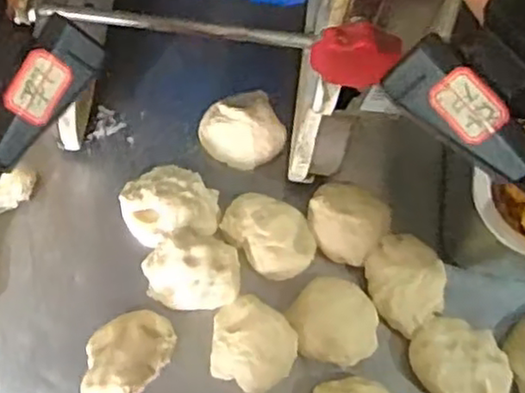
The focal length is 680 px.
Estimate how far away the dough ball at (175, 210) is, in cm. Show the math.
Edge pixels: (119, 206), (220, 207)
Physical size ≈ 9.4 cm
Apparent size = √((220 − 119)² + (207 − 206)²) = 101 px
Depth = focal length × physical size ÷ apparent size = 680 × 9.4 ÷ 101 = 63.3 cm
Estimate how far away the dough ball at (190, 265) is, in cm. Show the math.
Edge pixels: (141, 270), (240, 270)
Physical size ≈ 9.0 cm
Apparent size = 240 − 141 = 99 px
Depth = focal length × physical size ÷ apparent size = 680 × 9.0 ÷ 99 = 61.8 cm
